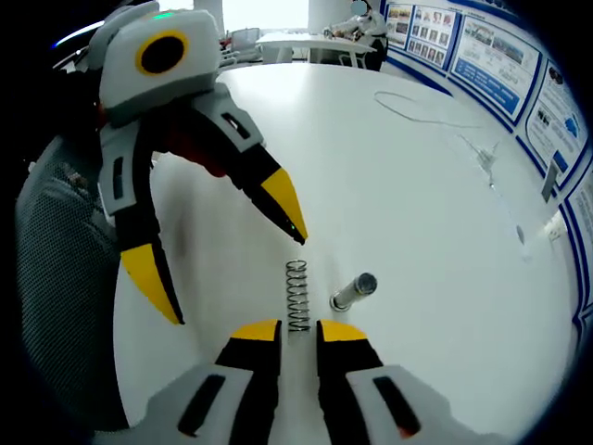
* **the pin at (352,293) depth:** 10 cm.
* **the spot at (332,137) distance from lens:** 24 cm.
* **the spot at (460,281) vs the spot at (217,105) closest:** The spot at (217,105).
